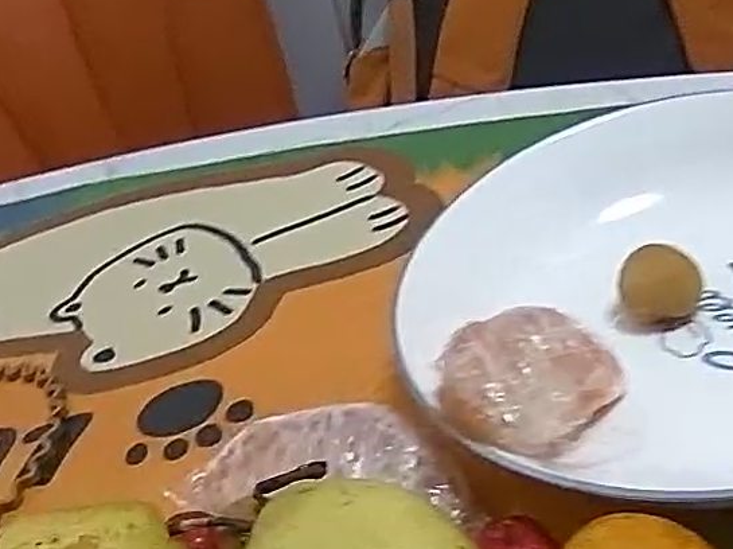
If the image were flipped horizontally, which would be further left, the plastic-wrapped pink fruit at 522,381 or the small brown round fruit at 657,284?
the small brown round fruit
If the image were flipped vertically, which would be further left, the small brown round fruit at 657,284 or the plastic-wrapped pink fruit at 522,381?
the plastic-wrapped pink fruit
